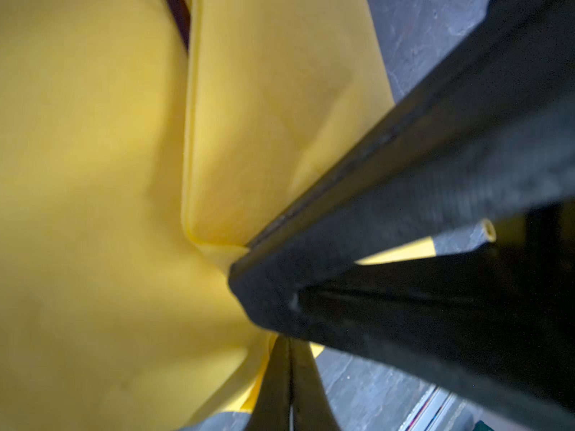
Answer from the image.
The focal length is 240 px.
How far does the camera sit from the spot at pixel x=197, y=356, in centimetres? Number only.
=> 8.1
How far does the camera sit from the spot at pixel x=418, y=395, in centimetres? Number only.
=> 17.7
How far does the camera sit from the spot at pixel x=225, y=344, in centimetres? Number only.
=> 8.5
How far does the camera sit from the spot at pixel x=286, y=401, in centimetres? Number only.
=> 6.4
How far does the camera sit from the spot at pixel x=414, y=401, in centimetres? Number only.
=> 17.6
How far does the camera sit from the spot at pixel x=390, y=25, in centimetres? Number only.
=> 9.8
